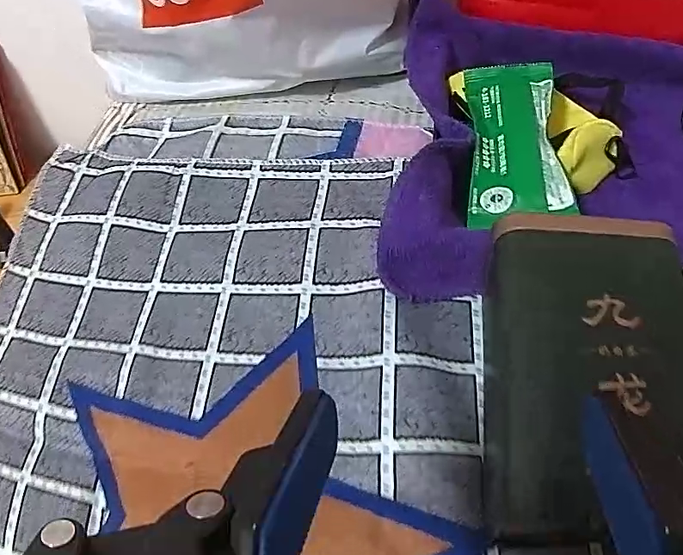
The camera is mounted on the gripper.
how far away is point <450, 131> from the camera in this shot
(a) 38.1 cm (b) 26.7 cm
b
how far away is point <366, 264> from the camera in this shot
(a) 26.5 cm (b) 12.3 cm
a
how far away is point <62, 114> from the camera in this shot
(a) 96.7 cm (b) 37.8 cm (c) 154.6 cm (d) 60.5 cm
d
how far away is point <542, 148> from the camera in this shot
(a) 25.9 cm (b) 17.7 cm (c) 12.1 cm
a
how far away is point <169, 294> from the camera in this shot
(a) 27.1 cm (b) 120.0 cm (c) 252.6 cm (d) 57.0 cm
a
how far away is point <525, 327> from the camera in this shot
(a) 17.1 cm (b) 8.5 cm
a
